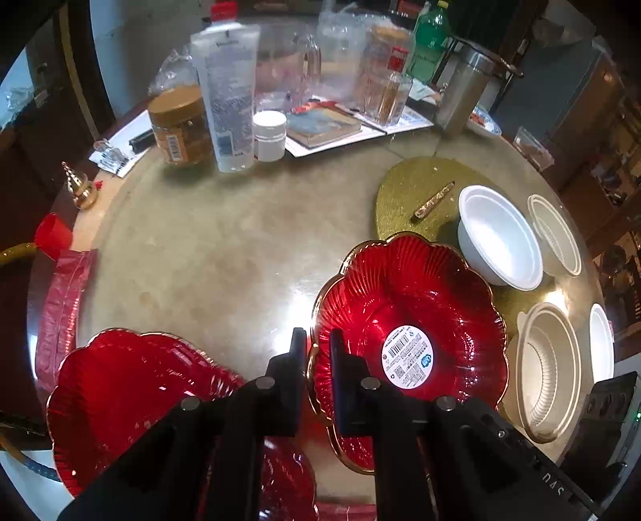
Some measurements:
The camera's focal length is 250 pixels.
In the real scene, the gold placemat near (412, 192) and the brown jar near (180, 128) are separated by 0.27 m, point to point.
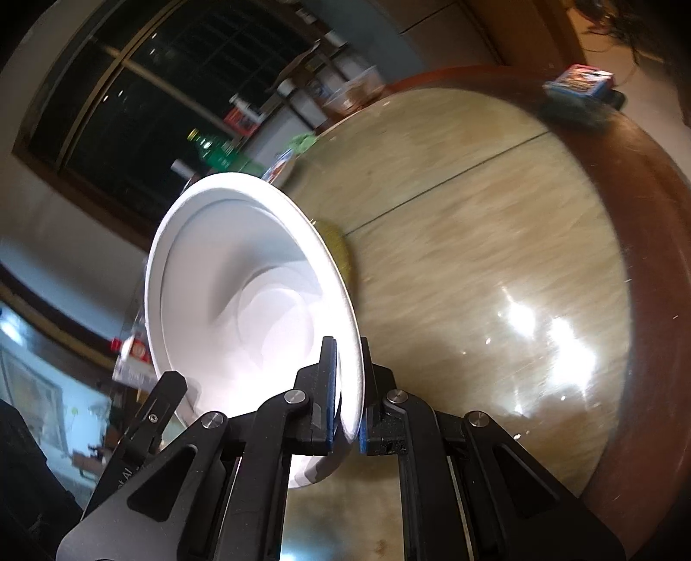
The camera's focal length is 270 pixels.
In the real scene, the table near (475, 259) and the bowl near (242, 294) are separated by 0.17 m, point to point.
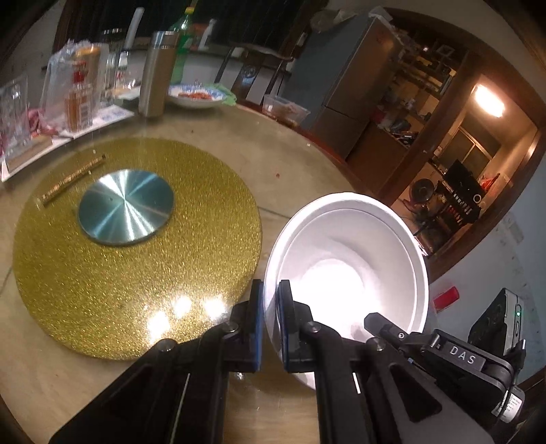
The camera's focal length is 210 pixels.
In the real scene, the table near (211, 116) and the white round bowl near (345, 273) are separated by 0.48 m, point to point.
